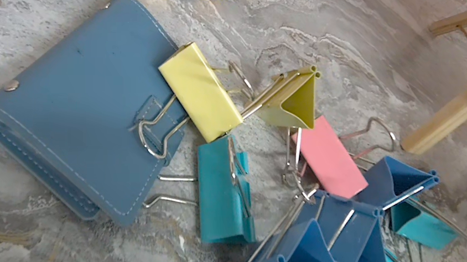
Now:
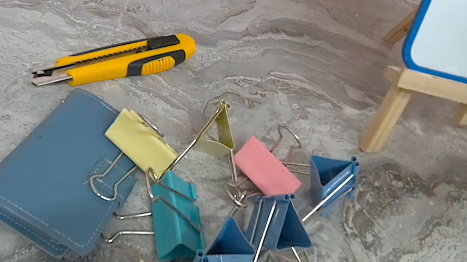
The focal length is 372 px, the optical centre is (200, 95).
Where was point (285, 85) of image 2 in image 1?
[338, 53]
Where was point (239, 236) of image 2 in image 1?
[321, 247]
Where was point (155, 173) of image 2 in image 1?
[210, 133]
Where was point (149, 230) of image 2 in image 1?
[191, 199]
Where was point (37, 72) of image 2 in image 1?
out of view
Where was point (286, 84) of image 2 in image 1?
[340, 53]
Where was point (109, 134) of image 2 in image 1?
[164, 69]
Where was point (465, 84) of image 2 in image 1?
out of view
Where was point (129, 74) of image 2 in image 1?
out of view
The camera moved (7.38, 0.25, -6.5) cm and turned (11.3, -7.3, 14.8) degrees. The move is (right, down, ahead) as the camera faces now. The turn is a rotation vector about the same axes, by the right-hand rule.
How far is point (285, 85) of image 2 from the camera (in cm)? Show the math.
Match in image 1: (338, 53)
Lens distortion: small
With the camera's turn undone = (338, 53) rotated by (-11.3, 7.3, -14.8) degrees = (386, 84)
Parallax in x = 386 - 285 = 101 px
Pixels from centre = 386 - 200 = 186 px
Depth = (focal length × move right - pixels from centre × move ahead) / parallax = (372 × 7.38 - 186 × (-6.5)) / 101 = (2745.36 - (-1209)) / 101 = 3954.36 / 101 = 39.2 cm
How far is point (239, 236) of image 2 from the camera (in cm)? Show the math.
Match in image 1: (321, 247)
Lens distortion: small, but non-square pixels can throw off triangulation
Estimated depth ≈ 21.6 cm
